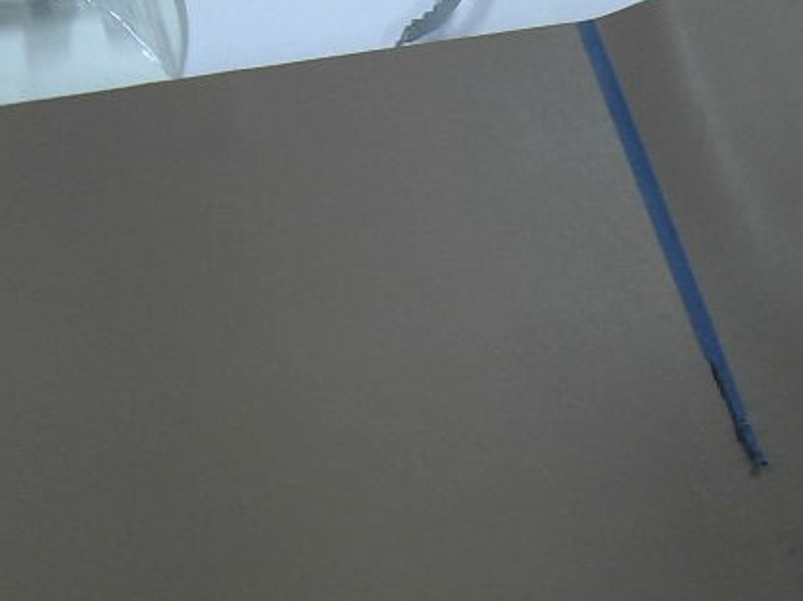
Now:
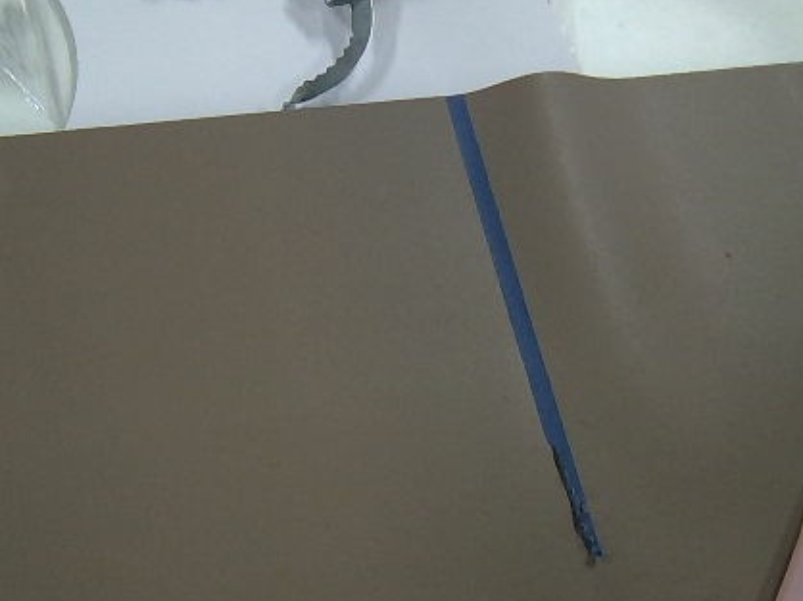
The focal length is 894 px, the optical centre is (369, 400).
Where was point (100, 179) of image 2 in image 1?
[245, 121]
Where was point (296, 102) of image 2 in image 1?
[407, 41]
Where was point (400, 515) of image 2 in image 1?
[567, 434]
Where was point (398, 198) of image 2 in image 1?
[536, 126]
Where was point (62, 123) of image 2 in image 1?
[177, 73]
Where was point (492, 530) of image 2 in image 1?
[657, 446]
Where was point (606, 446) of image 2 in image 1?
[760, 360]
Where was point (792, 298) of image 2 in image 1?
out of view
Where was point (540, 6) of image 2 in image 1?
out of view
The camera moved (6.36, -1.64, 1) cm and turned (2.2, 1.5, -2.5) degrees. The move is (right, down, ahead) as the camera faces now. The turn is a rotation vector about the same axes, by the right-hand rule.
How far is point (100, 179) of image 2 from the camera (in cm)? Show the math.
In image 1: (245, 121)
Lens distortion: small
With the camera's turn undone = (245, 121) rotated by (-2.2, -1.5, 2.5) degrees = (234, 152)
Shift in x = 234 − 100 = 134 px
Pixels from centre = 234 − 369 = -135 px
Depth = (focal length × move right − pixels from centre × move ahead) ÷ shift = (894 × 6.36 − (-135) × 1) ÷ 134 = (5685.84 − (-135)) ÷ 134 = 5820.84 ÷ 134 = 43.4 cm
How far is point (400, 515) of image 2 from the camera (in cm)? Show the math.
In image 1: (567, 434)
Lens distortion: small
With the camera's turn undone = (567, 434) rotated by (-2.2, -1.5, 2.5) degrees = (541, 476)
Shift in x = 541 − 400 = 141 px
Pixels from centre = 541 − 369 = 172 px
Depth = (focal length × move right − pixels from centre × move ahead) ÷ shift = (894 × 6.36 − 172 × 1) ÷ 141 = (5685.84 − 172) ÷ 141 = 5513.84 ÷ 141 = 39.1 cm
